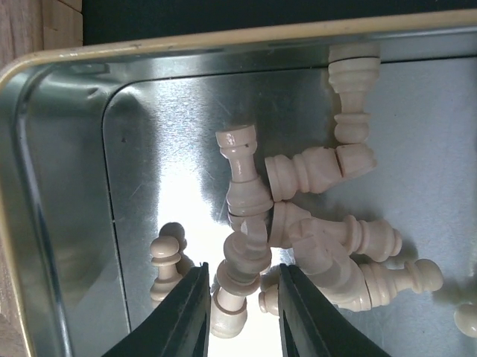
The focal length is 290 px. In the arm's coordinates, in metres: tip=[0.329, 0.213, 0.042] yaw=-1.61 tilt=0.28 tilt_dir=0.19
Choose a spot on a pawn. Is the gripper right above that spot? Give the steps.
Pawn: at (463, 316)
Going straight down, the gripper lands at: (244, 276)
Offset right in the picture ≈ 0.082 m
Offset up in the picture ≈ -0.021 m
Picture right, in the arm's axes = (cos(yaw), sin(yaw)) = (cos(-1.61), sin(-1.61)) = (-0.039, -0.999)
Picture up, in the arm's axes = (-sin(yaw), cos(yaw)) = (0.999, -0.039)
Move = offset right × picture right + offset up × picture up = 0.082 × (-0.039, -0.999) + (-0.021) × (0.999, -0.039) = (-0.024, -0.081) m
New position = tip + move = (0.329, 0.213) + (-0.024, -0.081) = (0.305, 0.132) m
Length of the move = √((-0.024)² + (-0.081)²) = 0.084 m
Lined up (within 0.02 m)? 0.084 ≥ 0.02, so no
